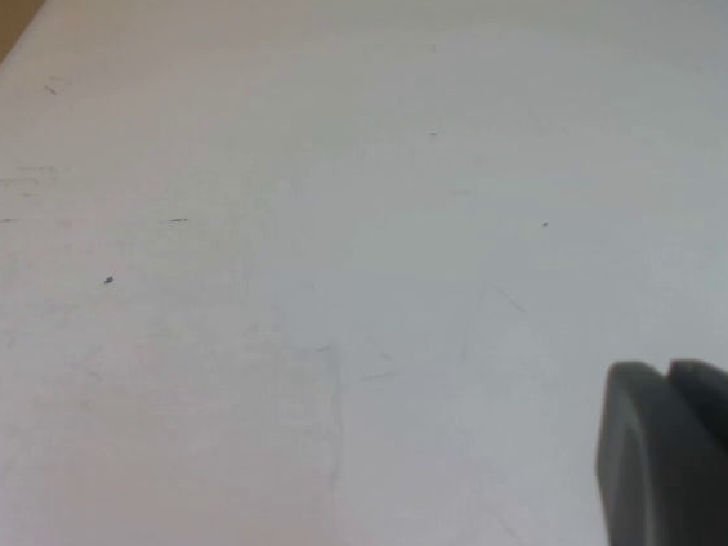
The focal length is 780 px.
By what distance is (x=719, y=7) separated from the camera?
1.775 ft

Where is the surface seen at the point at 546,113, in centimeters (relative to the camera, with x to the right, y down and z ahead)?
(10.3, -8.9, 43.8)

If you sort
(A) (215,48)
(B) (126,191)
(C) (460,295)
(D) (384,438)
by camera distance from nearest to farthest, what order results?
1. (D) (384,438)
2. (C) (460,295)
3. (B) (126,191)
4. (A) (215,48)

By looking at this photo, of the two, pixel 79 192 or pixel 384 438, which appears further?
pixel 79 192

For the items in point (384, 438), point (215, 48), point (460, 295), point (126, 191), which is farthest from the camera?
point (215, 48)

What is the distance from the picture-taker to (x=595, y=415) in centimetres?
28.2

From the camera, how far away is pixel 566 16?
20.99 inches

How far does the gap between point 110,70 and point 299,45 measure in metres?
0.12

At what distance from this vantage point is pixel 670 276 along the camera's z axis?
13.25 inches

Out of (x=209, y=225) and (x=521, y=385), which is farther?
(x=209, y=225)

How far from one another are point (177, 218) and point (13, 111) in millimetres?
150

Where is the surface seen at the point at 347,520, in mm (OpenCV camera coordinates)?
(-5, 80, 251)

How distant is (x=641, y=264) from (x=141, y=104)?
0.945 feet

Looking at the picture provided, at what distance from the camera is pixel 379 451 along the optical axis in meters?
0.27

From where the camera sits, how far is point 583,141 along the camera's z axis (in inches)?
16.40

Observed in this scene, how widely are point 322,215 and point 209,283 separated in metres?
0.07

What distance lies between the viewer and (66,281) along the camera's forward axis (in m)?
0.34

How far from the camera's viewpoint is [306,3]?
1.822 ft

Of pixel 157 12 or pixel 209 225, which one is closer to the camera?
pixel 209 225

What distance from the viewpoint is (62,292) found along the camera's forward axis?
0.33 metres

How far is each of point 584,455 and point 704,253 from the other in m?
0.13

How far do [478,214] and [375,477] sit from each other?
0.15 meters

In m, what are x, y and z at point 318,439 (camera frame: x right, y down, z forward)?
(-0.016, 0.059, 0.275)
